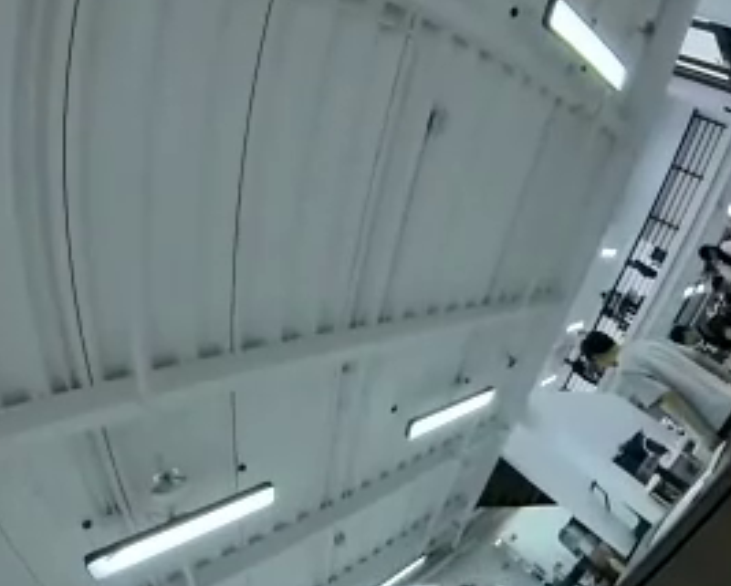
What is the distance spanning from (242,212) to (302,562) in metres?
3.033

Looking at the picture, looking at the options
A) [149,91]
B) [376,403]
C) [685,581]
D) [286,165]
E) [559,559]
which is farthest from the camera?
[559,559]

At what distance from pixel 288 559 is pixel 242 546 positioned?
58.1 centimetres

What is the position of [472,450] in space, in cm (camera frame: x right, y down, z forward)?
(106.3, 161.2, 395.1)

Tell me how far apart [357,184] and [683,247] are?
5379 mm

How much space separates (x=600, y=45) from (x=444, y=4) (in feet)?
3.530

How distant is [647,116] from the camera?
2.932 m

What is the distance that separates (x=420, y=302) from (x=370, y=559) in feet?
10.265

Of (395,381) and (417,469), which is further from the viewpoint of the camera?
(417,469)

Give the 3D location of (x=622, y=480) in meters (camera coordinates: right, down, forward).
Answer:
(2.261, 1.640, 2.957)

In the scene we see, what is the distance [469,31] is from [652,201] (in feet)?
16.807

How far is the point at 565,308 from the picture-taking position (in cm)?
364.5

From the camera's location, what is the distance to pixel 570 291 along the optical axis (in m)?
3.605

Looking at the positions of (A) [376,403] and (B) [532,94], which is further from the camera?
(A) [376,403]

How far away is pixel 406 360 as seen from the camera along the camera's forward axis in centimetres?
281.1

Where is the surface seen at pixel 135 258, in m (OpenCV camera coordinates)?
(-0.875, -0.149, 1.584)

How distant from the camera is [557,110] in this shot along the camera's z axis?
254.9 cm

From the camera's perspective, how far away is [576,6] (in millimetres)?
2180

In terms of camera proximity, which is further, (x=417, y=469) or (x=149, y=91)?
(x=417, y=469)

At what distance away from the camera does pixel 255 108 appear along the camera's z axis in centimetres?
160.1

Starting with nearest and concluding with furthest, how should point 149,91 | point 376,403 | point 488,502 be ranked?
point 149,91, point 376,403, point 488,502

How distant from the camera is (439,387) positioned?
3214mm

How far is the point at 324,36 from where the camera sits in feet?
5.259
